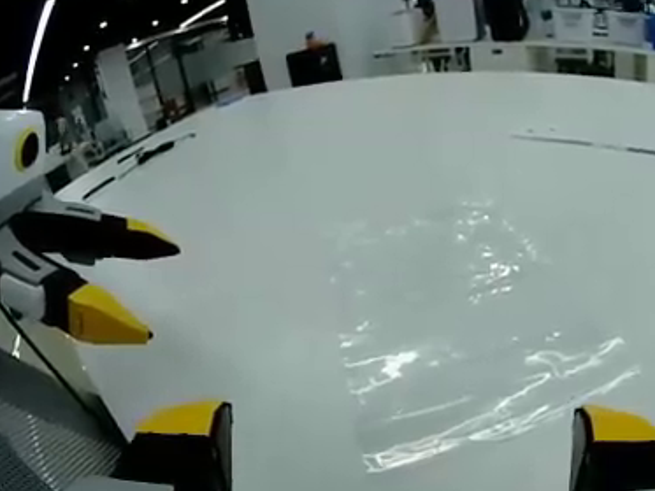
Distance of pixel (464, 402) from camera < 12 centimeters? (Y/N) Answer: N
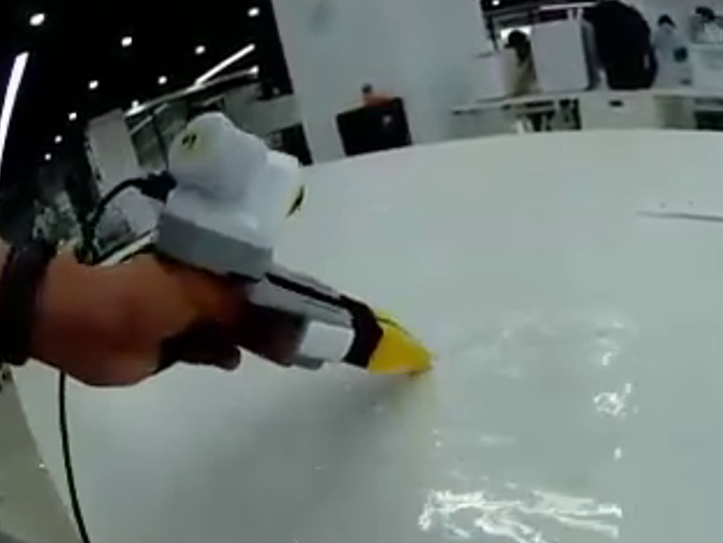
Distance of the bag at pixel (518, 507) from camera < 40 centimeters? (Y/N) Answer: Y
